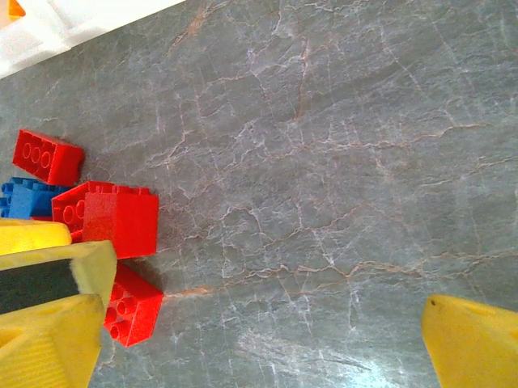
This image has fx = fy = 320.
- With a dark bar growing down from the image's top, would the red lego near (121,216) stay uncovered longer than the red block near (135,302)?
- no
- Gust hitting the red lego near (121,216) on its outward-facing side: would it move right or left in the photo?
- right
- Should the camera swing left or right to bring the red lego near (121,216) toward the centre of the view?
- left
- When packing items in order from the camera's right side to its left side, would the gripper be packed after the red block near (135,302)?
- no
